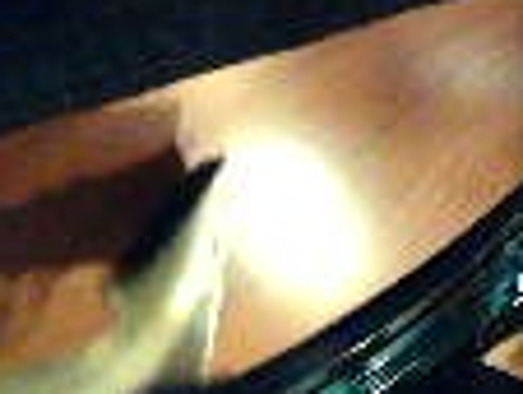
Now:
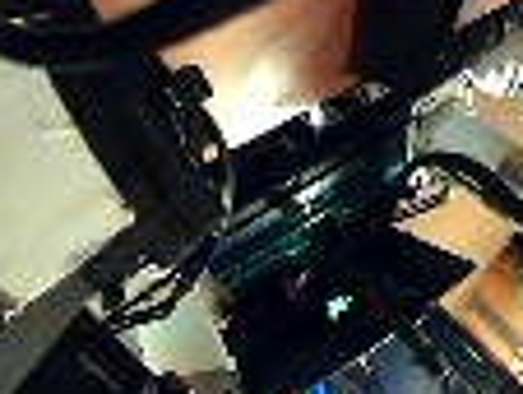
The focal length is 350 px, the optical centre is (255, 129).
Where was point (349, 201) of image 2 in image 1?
[439, 346]
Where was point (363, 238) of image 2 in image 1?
[449, 387]
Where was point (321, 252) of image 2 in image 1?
out of view
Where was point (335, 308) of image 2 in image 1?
out of view
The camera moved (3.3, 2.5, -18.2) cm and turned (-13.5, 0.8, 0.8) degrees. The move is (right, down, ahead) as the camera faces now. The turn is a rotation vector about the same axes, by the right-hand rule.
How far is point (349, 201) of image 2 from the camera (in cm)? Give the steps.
Match in image 1: (439, 346)
Lens distortion: too large to triangulate
Depth by eye: about 48.4 cm
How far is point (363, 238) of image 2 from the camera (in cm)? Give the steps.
Match in image 1: (449, 387)
Lens distortion: too large to triangulate
Depth by eye: about 55.1 cm
